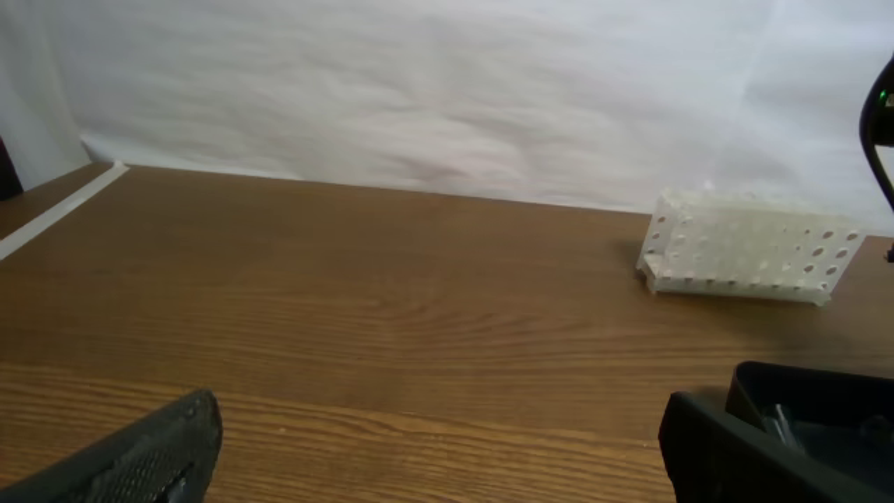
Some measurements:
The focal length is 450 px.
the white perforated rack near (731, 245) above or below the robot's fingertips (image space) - above
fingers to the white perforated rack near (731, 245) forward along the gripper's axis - 0.34 m
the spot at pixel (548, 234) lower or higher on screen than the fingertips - higher
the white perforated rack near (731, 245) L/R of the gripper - right
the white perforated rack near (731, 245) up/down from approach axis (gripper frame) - 0.11 m down
